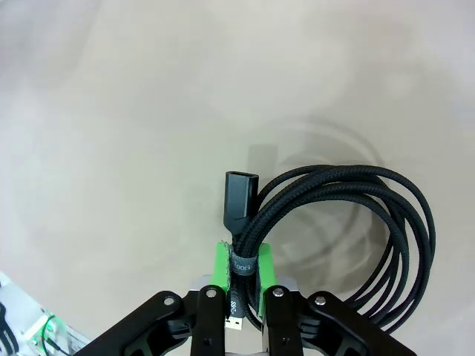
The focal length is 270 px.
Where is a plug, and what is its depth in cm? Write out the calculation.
Location: (240, 195)
Edges: (237, 238), (242, 172)
Span in pixels = √((242 − 237)² + (238 − 172)²) = 66 px
Physical span ≈ 3.4 cm
Depth = focal length × physical span / span in pixels = 270 × 3.4 / 66 = 13.9 cm
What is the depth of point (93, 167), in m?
0.191
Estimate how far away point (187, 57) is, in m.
0.162
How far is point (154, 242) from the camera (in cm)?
19.5
